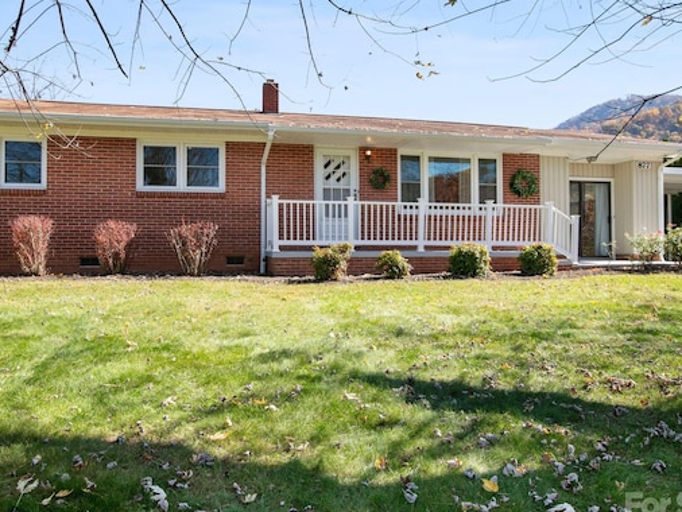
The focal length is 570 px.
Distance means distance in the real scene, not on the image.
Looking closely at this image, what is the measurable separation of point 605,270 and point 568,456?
10.4 metres

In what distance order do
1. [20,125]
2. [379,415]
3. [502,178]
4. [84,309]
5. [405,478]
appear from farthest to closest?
[502,178] > [20,125] > [84,309] > [379,415] > [405,478]

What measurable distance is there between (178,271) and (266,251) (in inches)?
72.8

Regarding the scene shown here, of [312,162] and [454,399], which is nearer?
[454,399]

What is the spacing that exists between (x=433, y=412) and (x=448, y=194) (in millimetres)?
10731

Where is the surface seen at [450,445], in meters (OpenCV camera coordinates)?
(0.67, 1.15, 3.53)

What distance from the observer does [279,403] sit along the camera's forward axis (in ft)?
13.3

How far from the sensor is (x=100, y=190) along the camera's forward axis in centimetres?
1169

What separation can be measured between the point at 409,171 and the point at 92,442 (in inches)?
448

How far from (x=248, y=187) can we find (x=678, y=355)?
29.9ft

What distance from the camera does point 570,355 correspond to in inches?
207

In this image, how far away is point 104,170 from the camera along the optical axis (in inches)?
461

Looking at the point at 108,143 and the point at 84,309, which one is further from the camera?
the point at 108,143

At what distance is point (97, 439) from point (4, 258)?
30.7 ft

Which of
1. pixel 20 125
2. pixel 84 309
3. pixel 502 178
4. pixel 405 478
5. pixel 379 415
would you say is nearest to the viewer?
pixel 405 478

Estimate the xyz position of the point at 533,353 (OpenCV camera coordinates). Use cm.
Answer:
(175, 89, 529)

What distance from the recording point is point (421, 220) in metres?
12.3

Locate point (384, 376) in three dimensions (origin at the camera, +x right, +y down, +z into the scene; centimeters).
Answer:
(35, 96, 461)

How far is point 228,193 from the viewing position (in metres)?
12.3

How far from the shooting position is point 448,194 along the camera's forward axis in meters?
14.2

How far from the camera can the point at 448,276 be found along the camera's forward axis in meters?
11.0

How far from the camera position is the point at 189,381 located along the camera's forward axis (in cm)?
437
